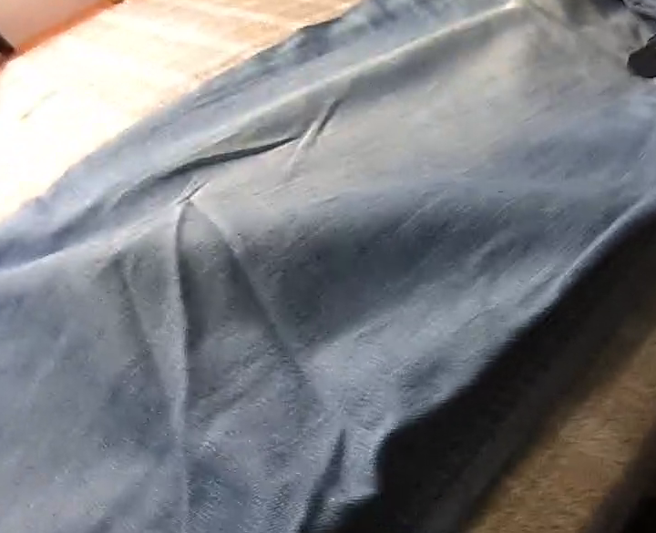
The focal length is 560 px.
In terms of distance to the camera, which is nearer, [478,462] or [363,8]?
[478,462]

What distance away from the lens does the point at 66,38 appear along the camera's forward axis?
0.451 m

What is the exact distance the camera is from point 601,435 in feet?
0.416

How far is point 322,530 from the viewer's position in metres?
0.117

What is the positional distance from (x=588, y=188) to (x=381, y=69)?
12.4 centimetres

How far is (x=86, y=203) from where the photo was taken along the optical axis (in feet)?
0.732

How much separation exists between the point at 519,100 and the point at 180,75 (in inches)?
7.80

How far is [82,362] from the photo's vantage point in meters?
0.163

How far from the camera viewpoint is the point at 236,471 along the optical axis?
132mm

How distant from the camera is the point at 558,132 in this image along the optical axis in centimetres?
21.1

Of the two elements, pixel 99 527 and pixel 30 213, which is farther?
pixel 30 213

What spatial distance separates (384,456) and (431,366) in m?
0.027

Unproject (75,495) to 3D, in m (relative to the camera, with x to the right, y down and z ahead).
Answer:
(-0.072, 0.057, 0.135)

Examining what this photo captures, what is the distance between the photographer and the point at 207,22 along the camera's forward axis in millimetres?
392

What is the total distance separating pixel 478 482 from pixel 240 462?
60 millimetres

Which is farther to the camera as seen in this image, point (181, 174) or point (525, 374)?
point (181, 174)

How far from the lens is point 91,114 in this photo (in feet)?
1.011

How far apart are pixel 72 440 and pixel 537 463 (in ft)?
0.423

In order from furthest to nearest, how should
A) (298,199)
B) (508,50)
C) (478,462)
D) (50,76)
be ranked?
(50,76)
(508,50)
(298,199)
(478,462)

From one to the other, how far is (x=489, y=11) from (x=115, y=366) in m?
0.276

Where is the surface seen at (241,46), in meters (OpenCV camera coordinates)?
(-0.059, -0.142, 0.339)

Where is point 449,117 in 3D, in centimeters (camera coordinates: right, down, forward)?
(4.8, -6.4, 22.7)

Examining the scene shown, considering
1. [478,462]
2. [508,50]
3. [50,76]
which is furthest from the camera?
[50,76]
